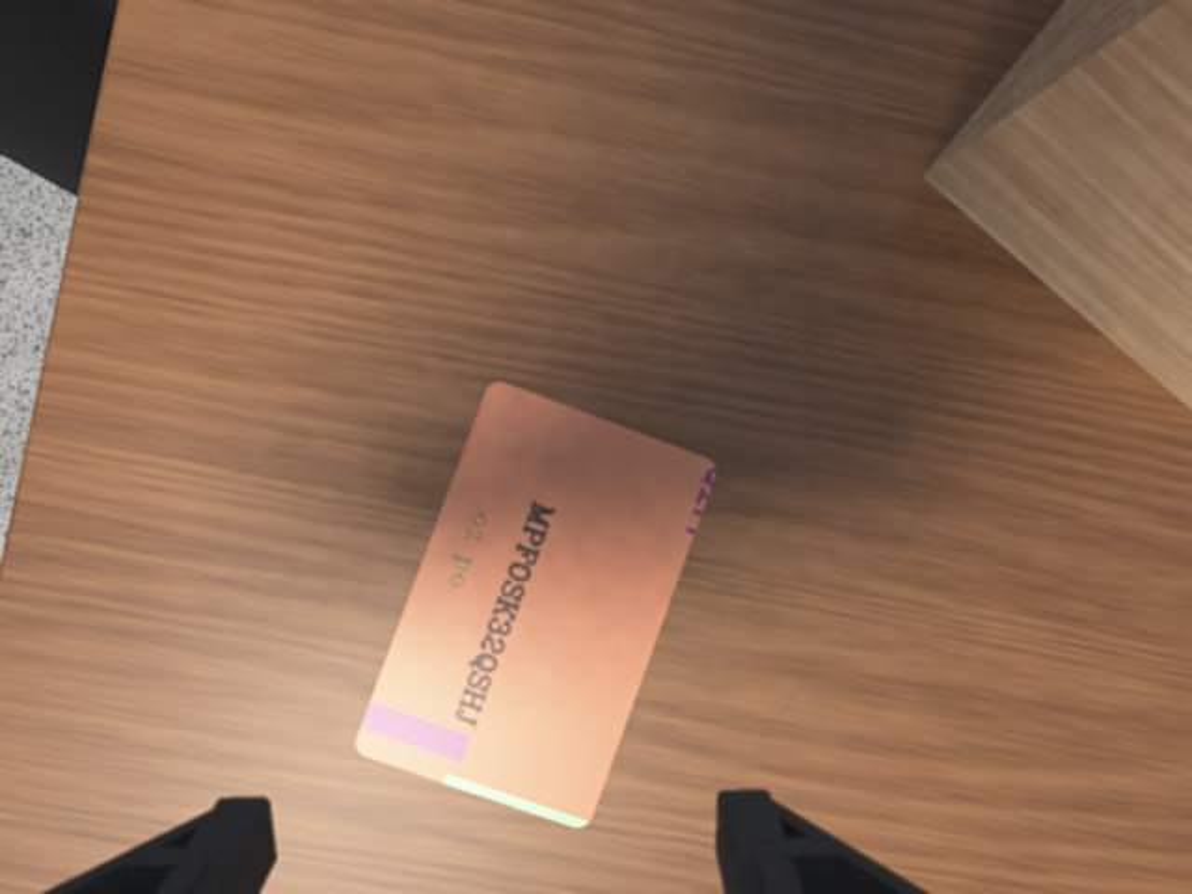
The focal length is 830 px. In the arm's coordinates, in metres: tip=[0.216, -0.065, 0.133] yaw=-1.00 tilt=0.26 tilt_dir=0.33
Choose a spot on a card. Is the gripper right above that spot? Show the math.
Card: pixel (537, 606)
Where the gripper would land: (512, 676)
Offset right in the picture ≈ 0.005 m
Offset up in the picture ≈ 0.016 m
Picture right, in the arm's axes = (cos(yaw), sin(yaw)) = (cos(-1.00), sin(-1.00)) = (0.540, -0.841)
Picture up, in the arm's axes = (-sin(yaw), cos(yaw)) = (0.841, 0.540)
Move = offset right · picture right + offset up · picture up = 0.005 · (0.540, -0.841) + 0.016 · (0.841, 0.540) = (0.016, 0.004) m
Target = tip + move = (0.216, -0.065) + (0.016, 0.004) = (0.232, -0.061) m
Length of the move = √(0.016² + 0.004²) = 0.016 m
Lined up (within 0.02 m)? 0.016 < 0.02, so yes
